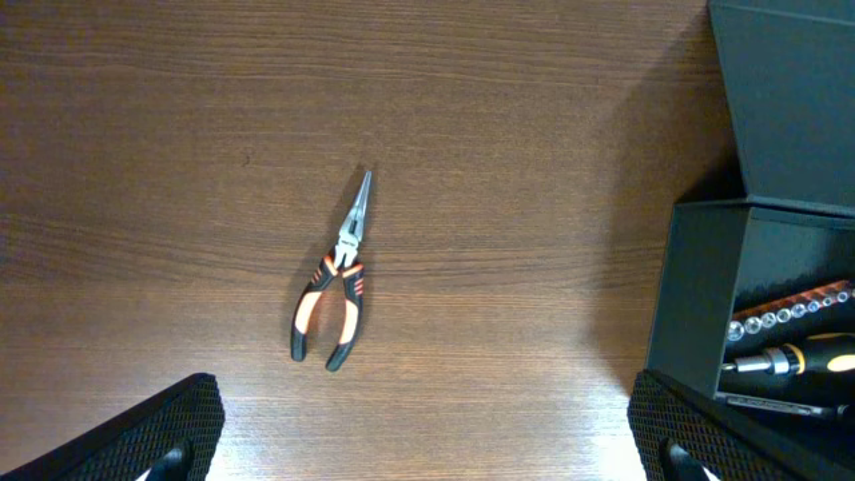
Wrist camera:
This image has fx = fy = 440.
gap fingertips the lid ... 43.0 centimetres
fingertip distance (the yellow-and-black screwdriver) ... 41.9 centimetres
